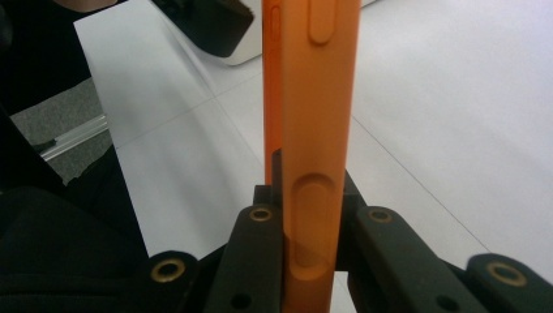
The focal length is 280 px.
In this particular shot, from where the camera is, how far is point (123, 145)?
27.2 centimetres

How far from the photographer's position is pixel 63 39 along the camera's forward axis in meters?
1.05

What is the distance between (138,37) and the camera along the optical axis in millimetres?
360

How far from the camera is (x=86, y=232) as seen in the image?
0.23 metres

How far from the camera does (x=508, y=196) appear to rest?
0.654ft

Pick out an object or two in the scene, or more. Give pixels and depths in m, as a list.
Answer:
- case (313, 98): 0.055 m

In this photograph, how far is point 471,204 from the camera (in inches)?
7.87

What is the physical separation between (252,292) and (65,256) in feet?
0.74

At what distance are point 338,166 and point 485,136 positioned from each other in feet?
0.74

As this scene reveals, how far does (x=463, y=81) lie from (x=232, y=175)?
22.5cm

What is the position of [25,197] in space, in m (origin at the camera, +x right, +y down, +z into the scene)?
(-0.217, 0.036, 0.244)

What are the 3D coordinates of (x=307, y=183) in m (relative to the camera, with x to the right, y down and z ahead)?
(0.007, 0.006, 0.062)

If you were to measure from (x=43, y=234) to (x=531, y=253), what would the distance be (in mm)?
340

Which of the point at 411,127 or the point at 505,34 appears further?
the point at 505,34

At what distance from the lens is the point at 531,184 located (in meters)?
0.20

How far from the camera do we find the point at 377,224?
70 mm

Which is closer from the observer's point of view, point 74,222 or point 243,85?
point 74,222

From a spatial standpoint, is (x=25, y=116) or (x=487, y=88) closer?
(x=487, y=88)
